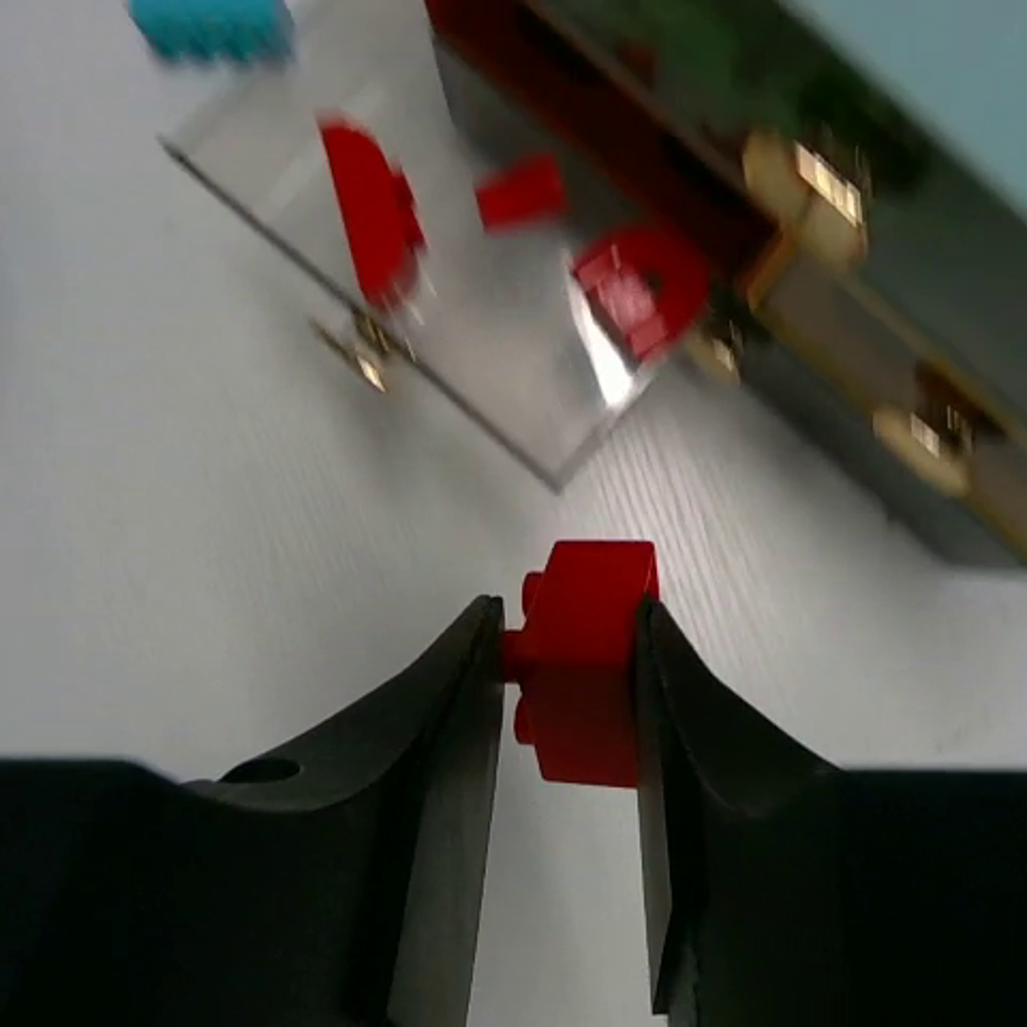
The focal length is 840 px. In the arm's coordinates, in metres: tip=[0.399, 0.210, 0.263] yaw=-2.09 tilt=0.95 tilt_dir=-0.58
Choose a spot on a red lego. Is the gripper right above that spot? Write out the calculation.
Red lego: pixel (568, 657)
Where the gripper would land: (572, 619)
Gap right in the picture ~ -0.001 m
Gap up in the picture ~ -0.005 m
Picture right, in the arm's axes = (cos(yaw), sin(yaw)) = (cos(-2.09), sin(-2.09)) = (-0.496, -0.868)
Picture up, in the arm's axes = (-sin(yaw), cos(yaw)) = (0.868, -0.496)
Move = gap right * picture right + gap up * picture up = -0.001 * (-0.496, -0.868) + (-0.005) * (0.868, -0.496) = (-0.004, 0.003) m
Target = tip + move = (0.399, 0.210) + (-0.004, 0.003) = (0.395, 0.213) m
Length of the move = sqrt((-0.004)**2 + 0.003**2) = 0.005 m
Lined up (within 0.02 m)? 0.005 < 0.02, so yes
